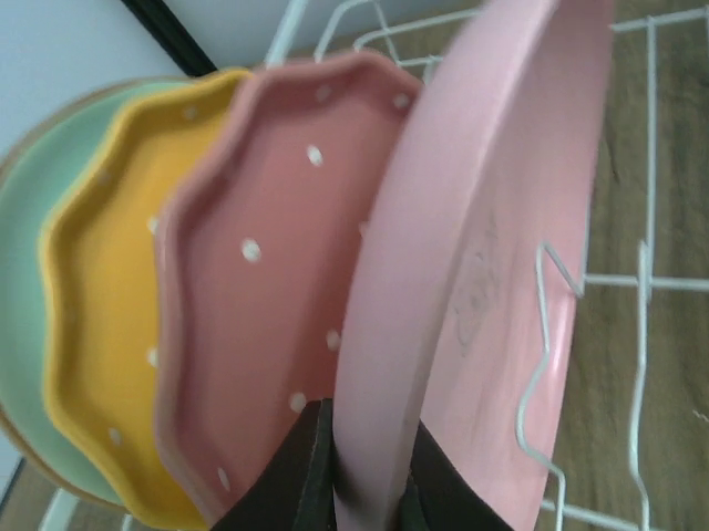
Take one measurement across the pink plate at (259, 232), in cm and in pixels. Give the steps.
Actual span ≈ 12.5 cm
Edges: (191, 498), (315, 63)
Apparent span = √((315 - 191)² + (498 - 63)²) = 452 px
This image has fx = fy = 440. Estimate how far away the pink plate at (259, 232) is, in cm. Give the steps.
Distance from the camera = focal length · actual span / apparent span = 440 · 12.5 / 452 = 12.2 cm
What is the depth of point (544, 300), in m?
0.196
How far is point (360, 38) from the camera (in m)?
0.438
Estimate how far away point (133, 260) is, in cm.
14.7
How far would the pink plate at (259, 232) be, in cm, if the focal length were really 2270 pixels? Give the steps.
Distance from the camera = focal length · actual span / apparent span = 2270 · 12.5 / 452 = 62.8 cm
